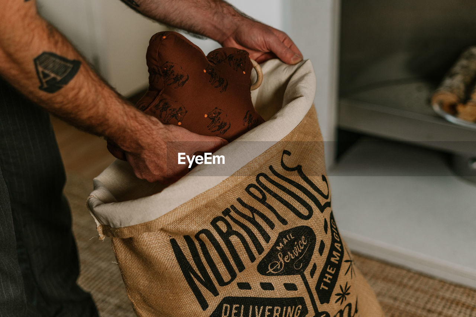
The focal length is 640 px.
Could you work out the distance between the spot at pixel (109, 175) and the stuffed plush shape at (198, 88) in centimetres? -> about 21.4 cm
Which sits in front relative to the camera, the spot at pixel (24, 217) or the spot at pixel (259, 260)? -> the spot at pixel (259, 260)
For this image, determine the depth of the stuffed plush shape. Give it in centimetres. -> about 99.0 cm
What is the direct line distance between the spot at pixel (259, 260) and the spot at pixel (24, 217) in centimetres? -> about 59.1 cm
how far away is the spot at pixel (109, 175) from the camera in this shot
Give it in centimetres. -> about 105.4 cm
